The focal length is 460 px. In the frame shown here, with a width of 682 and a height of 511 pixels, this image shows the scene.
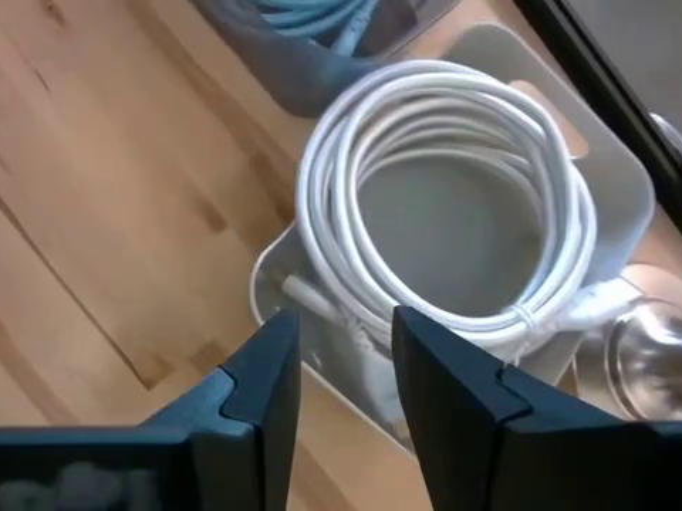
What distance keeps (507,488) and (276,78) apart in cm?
25.2

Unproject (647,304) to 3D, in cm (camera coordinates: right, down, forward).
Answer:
(19.0, 3.1, 29.8)

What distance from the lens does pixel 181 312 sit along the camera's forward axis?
0.241m

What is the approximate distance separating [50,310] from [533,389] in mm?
231

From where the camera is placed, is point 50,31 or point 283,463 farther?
point 50,31

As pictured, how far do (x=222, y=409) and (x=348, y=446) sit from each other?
21.6 centimetres

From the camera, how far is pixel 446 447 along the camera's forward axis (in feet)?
0.261

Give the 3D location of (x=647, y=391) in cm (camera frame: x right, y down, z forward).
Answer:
(17.8, 7.9, 27.8)

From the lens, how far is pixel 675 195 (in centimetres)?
35.6

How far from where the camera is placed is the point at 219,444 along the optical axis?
0.039m

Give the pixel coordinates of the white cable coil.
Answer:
(451,213)

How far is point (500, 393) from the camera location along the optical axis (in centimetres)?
6.8

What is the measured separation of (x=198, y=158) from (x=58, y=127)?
0.074 metres

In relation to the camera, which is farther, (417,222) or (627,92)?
(627,92)

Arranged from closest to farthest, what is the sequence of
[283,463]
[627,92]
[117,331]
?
[283,463] → [117,331] → [627,92]

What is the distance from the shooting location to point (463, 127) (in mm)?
256

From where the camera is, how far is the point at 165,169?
24.9cm

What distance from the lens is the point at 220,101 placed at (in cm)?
26.4
